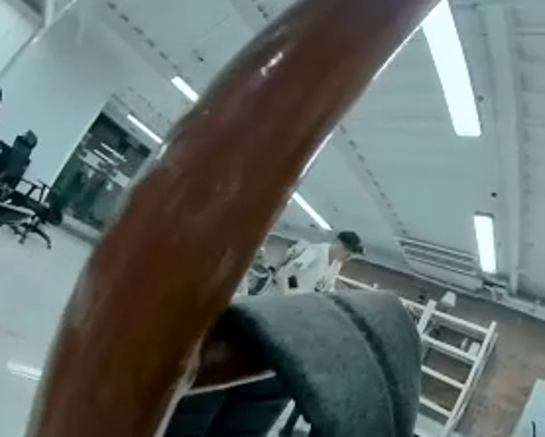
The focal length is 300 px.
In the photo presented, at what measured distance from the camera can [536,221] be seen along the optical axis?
241.0 cm

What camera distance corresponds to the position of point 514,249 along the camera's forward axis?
8.918 feet

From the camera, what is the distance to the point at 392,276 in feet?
15.615

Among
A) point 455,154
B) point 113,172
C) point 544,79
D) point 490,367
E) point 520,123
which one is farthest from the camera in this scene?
point 113,172

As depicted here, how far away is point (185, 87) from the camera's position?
3.846 metres

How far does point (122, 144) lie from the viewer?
662.5 centimetres

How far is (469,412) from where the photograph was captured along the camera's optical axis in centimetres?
292.5

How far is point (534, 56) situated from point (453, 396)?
4.088 m

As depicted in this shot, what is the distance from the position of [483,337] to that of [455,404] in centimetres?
109.8

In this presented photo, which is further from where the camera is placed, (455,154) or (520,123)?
(455,154)

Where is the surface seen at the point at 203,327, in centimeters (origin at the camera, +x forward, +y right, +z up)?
(8.6, -2.1, -3.1)

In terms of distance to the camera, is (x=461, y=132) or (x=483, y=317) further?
(x=483, y=317)

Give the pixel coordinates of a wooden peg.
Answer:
(211, 203)

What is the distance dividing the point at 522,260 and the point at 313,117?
14.557 feet

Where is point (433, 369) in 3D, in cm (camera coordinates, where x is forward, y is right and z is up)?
(350.9, 231.3, -215.8)

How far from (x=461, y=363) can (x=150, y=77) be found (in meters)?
6.495

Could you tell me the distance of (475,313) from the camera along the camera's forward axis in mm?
3742

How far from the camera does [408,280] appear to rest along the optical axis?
4573 millimetres
